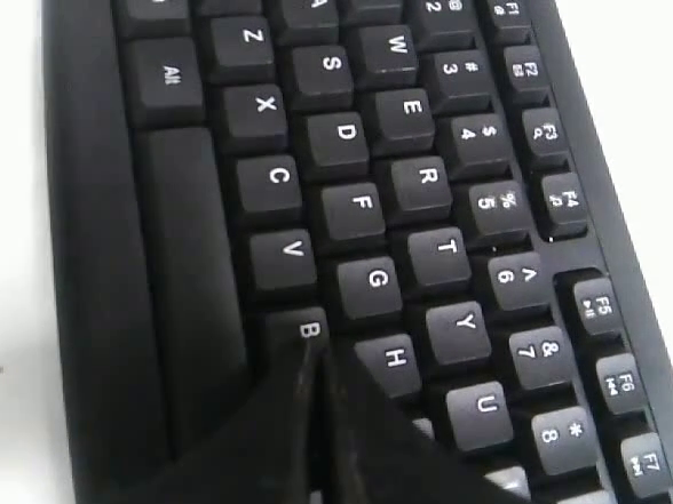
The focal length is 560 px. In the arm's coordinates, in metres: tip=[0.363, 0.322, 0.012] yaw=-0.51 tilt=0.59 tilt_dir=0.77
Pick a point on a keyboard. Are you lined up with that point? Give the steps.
Keyboard: pixel (363, 182)
Spot straight below the gripper: (313, 408)
Offset right in the picture ~ 0.012 m
Offset up in the picture ~ 0.054 m
Picture right, in the arm's axes = (cos(yaw), sin(yaw)) = (cos(-0.51), sin(-0.51)) = (0.873, -0.488)
Picture up, in the arm's axes = (-sin(yaw), cos(yaw)) = (0.488, 0.873)
Move = offset right * picture right + offset up * picture up = 0.012 * (0.873, -0.488) + 0.054 * (0.488, 0.873) = (0.037, 0.041) m
New position = tip + move = (0.363, 0.322) + (0.037, 0.041) = (0.400, 0.363) m
Distance to move = sqrt(0.037**2 + 0.041**2) = 0.055 m
Lined up (within 0.02 m)? 0.055 >= 0.02, so no
